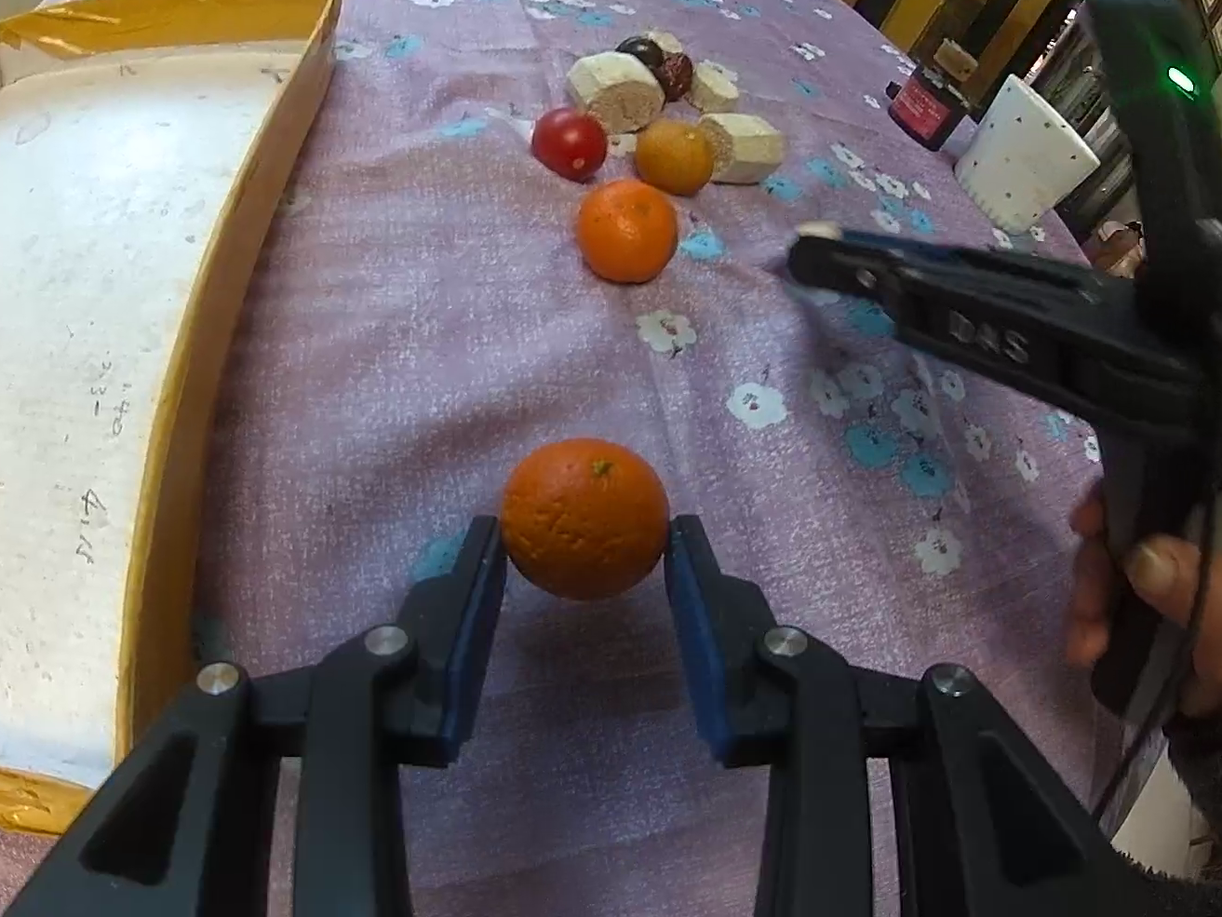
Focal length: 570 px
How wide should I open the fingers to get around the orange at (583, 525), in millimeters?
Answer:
33
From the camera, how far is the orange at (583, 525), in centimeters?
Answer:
10.4
